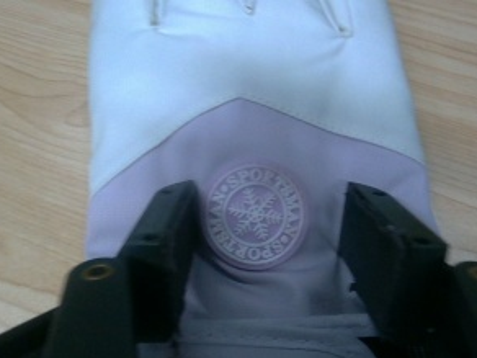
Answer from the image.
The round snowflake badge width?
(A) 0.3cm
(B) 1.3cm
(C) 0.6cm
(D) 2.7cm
(D) 2.7cm

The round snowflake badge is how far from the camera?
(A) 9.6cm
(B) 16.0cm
(A) 9.6cm

